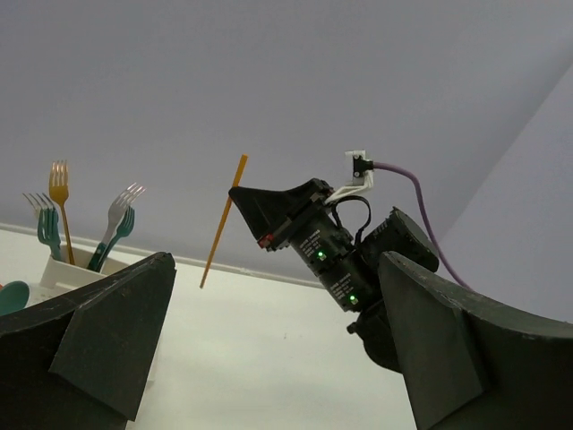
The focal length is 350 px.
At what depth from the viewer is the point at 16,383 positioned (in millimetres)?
64

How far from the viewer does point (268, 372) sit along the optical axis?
0.634 m

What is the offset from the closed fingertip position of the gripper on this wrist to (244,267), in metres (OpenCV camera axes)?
(-0.109, 0.106, 0.762)

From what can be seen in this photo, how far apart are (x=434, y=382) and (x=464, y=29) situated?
2.724ft

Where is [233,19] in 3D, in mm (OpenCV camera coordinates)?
(-96, -345, 597)

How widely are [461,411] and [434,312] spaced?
0.92 inches

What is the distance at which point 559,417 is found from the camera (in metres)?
0.055

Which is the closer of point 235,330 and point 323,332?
point 235,330

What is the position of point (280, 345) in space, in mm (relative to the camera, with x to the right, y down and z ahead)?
(-17, 253, 708)

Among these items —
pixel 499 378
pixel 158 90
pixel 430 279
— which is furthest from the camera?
pixel 158 90

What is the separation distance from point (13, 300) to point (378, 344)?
354mm

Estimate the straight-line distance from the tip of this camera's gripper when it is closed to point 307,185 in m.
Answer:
0.247

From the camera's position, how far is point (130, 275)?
112 millimetres

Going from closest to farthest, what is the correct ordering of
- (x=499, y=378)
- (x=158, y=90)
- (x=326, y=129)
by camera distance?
(x=499, y=378) → (x=158, y=90) → (x=326, y=129)

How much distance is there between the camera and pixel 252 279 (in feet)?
2.835

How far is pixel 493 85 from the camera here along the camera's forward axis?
2.668ft

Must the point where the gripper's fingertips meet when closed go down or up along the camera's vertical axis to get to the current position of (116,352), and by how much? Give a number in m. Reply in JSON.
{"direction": "down", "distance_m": 0.022}

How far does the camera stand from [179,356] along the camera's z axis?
577 mm

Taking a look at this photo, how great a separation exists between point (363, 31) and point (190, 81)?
0.343 metres

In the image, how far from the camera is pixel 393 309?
0.423 ft

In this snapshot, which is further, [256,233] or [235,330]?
[235,330]

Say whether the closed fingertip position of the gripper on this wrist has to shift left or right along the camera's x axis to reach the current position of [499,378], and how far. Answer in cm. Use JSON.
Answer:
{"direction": "right", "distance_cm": 4.5}

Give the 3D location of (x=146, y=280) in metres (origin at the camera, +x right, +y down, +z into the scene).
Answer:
(-0.049, 0.021, 0.120)

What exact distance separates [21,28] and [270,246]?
1.710 feet

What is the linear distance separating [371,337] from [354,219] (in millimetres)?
583

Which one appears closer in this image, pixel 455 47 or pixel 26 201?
pixel 26 201

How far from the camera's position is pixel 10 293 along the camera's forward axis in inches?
12.66
